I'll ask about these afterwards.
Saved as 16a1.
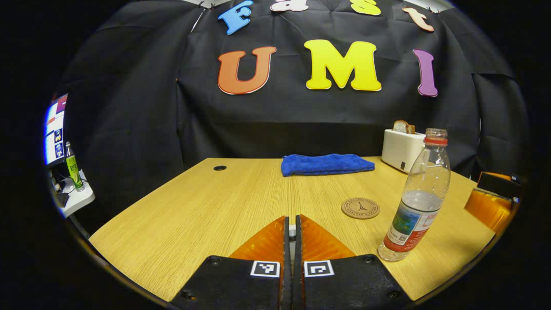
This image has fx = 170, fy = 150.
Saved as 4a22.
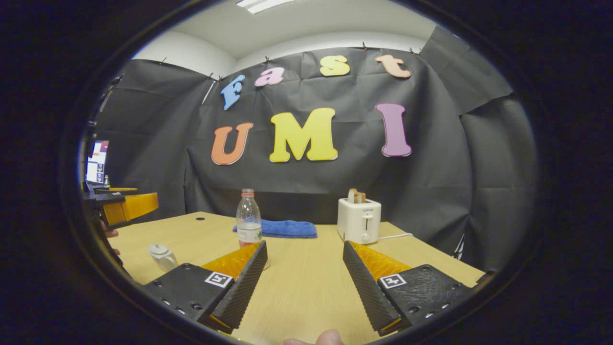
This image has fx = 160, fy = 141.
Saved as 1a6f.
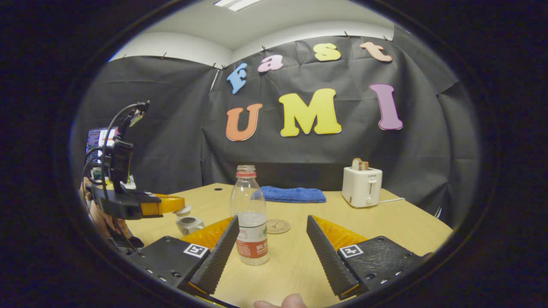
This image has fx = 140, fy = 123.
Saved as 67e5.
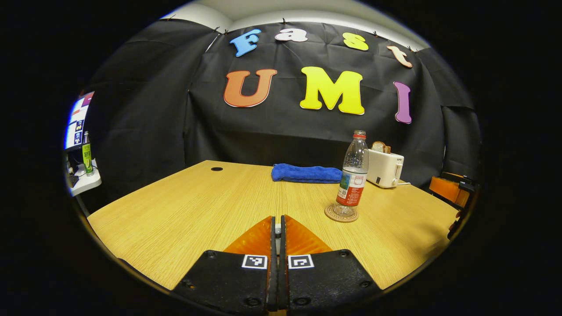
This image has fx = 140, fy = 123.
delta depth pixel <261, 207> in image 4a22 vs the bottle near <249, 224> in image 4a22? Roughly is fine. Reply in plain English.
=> The extra depth of pixel <261, 207> in image 4a22 over the bottle near <249, 224> in image 4a22 is 437 mm.
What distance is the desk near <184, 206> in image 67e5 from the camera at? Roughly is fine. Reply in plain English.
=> The image puts the desk near <184, 206> in image 67e5 at a depth of 262 mm.
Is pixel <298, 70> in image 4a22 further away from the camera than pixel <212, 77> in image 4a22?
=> Nope.
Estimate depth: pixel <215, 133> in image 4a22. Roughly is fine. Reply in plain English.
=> Seen from the camera, pixel <215, 133> in image 4a22 lies at a depth of 900 mm.
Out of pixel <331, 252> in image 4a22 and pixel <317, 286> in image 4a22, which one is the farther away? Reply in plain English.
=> Of pixel <331, 252> in image 4a22 and pixel <317, 286> in image 4a22, the one with the larger depth is pixel <331, 252> in image 4a22.
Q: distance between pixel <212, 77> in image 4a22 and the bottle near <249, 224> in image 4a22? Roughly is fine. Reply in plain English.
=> The real-world distance between pixel <212, 77> in image 4a22 and the bottle near <249, 224> in image 4a22 is approximately 1727 mm.
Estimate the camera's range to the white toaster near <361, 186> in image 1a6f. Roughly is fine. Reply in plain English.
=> The distance from the camera to the white toaster near <361, 186> in image 1a6f is 404 mm.
